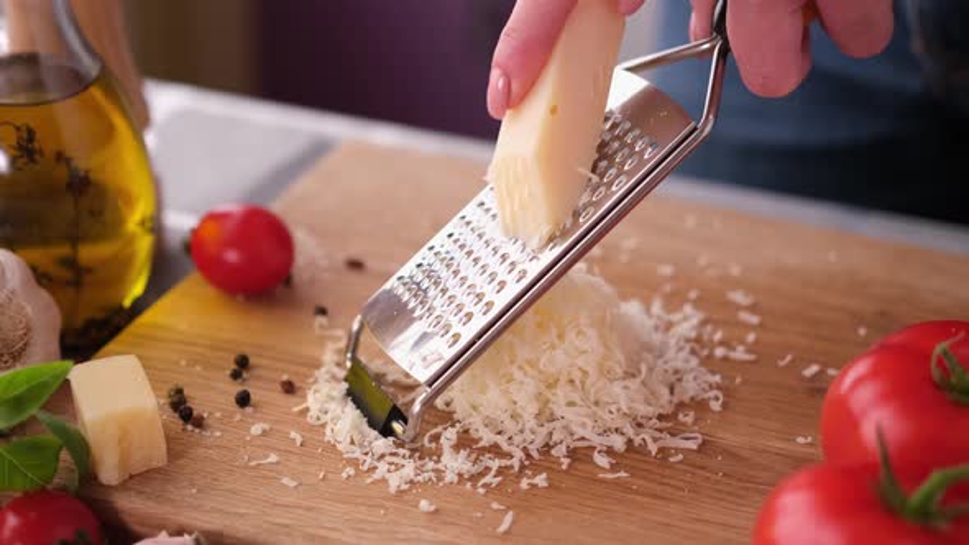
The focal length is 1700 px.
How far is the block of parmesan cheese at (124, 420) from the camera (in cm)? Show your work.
Opposite edges: (99, 358), (139, 474)
Actual size ≈ 3.3 cm
Apparent size = √((139 - 99)² + (474 - 358)²) = 123 px
Depth = focal length × actual size / apparent size = 1700 × 3.3 / 123 = 45.6 cm
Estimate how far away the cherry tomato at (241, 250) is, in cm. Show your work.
Opposite edges: (189, 250), (294, 250)
Actual size ≈ 3.4 cm
Apparent size = 294 - 189 = 105 px
Depth = focal length × actual size / apparent size = 1700 × 3.4 / 105 = 55.0 cm
